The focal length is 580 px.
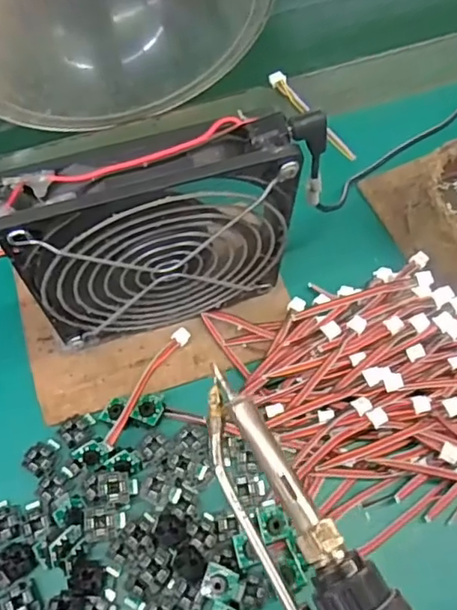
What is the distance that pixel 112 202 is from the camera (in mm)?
214

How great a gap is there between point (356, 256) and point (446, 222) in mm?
57

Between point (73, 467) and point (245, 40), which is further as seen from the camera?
point (245, 40)

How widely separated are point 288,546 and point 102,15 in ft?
0.990

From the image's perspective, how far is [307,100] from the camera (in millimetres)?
403

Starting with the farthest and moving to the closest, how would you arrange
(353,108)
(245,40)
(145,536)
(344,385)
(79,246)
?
(353,108) > (245,40) > (344,385) > (145,536) > (79,246)

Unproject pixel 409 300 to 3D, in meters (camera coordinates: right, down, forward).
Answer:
(0.094, -0.002, 0.301)

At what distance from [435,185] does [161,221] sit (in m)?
0.166

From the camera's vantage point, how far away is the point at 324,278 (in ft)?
1.122

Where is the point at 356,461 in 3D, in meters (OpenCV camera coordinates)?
(0.063, 0.076, 0.285)

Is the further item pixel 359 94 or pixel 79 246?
pixel 359 94

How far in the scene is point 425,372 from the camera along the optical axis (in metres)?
0.289

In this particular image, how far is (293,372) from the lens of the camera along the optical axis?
292 millimetres

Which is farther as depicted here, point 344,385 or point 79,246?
point 344,385

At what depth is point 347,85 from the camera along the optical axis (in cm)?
40.8

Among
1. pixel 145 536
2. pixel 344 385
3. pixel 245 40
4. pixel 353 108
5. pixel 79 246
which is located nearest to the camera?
pixel 79 246

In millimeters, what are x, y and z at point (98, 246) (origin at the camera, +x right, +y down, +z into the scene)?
(-52, -24, 230)

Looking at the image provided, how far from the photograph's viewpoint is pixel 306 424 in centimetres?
29.1

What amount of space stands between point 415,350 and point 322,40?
0.262 meters

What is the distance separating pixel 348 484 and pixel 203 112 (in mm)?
253

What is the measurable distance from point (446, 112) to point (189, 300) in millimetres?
229

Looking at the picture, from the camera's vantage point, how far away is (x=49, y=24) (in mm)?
319

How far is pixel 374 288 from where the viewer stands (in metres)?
0.314
